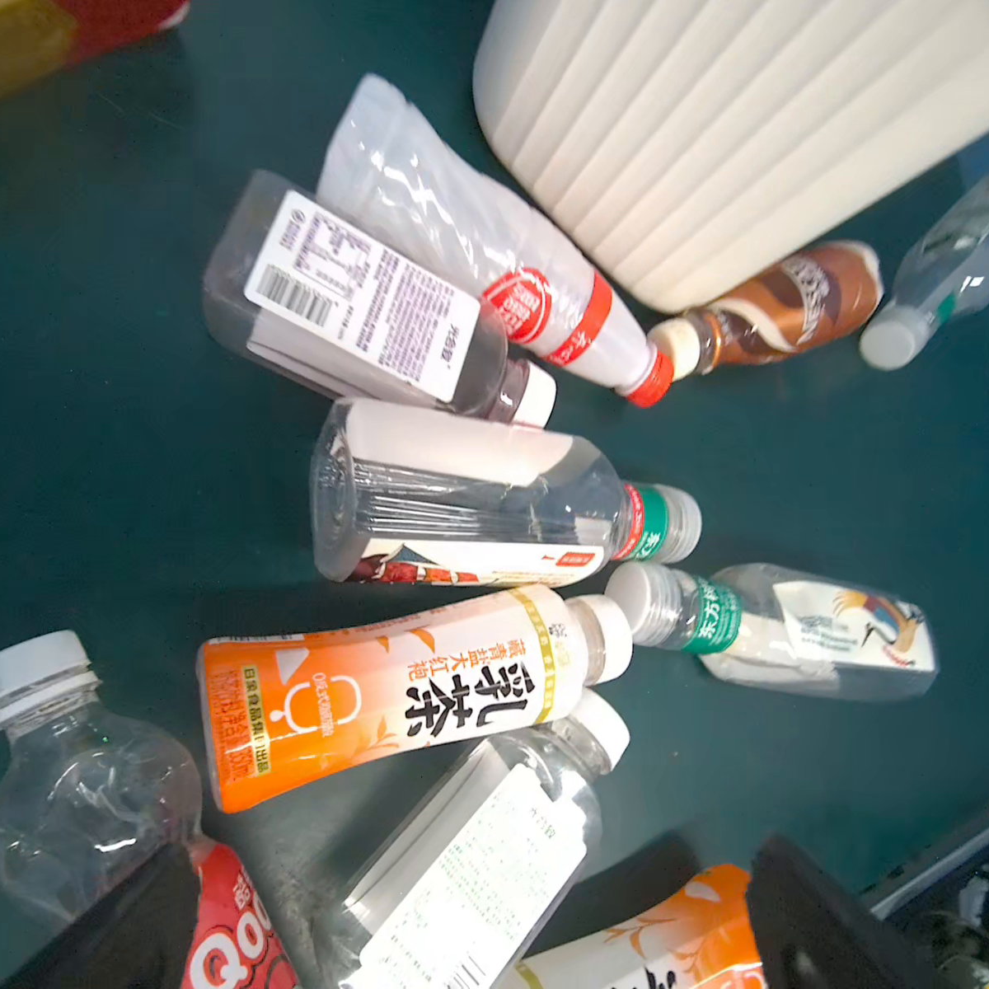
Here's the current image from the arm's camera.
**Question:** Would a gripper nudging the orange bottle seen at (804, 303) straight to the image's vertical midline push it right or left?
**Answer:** Left.

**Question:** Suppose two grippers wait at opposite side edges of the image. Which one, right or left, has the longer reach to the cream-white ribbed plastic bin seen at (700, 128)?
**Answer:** Left.

